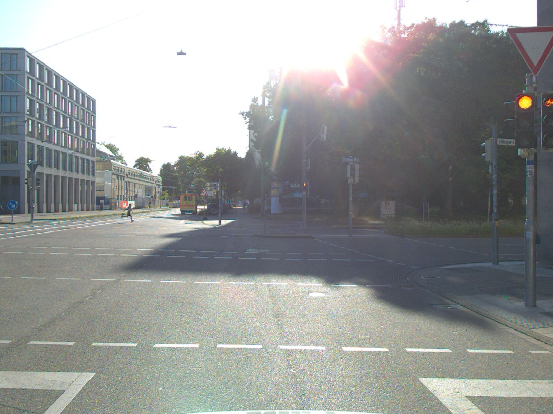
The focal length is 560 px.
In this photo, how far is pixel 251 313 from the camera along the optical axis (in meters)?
8.16

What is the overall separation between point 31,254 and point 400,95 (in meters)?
32.3

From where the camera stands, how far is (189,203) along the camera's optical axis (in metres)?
74.9

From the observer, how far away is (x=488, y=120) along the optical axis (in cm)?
4364

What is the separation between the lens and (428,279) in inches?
482

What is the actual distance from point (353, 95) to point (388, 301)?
119ft

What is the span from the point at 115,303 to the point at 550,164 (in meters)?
11.2

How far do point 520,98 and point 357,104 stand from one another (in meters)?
35.6

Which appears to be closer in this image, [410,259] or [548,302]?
[548,302]

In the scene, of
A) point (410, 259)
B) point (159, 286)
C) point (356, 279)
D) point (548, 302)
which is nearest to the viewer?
point (548, 302)

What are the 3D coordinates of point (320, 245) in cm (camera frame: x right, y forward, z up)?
(165, 2090, -136)

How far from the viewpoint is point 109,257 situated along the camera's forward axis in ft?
51.0

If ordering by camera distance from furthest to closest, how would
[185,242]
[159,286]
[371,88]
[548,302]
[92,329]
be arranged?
[371,88] > [185,242] > [159,286] > [548,302] > [92,329]

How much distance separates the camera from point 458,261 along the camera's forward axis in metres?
16.2

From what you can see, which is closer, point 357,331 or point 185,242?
point 357,331

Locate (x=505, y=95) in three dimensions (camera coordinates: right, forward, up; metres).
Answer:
(17.49, 43.19, 8.14)

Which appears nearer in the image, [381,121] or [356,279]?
[356,279]

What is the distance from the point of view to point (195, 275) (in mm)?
12246

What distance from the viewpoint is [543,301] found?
29.8 ft

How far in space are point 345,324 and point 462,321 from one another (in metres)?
1.78

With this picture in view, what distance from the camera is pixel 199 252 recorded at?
17.7m

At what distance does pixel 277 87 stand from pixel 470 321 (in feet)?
147

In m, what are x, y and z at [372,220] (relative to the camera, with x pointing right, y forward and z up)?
(7.85, 46.13, -1.07)
